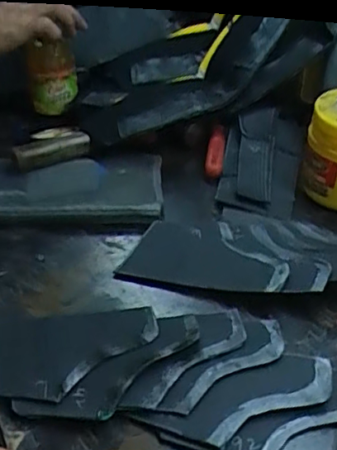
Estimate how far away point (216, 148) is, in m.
0.638
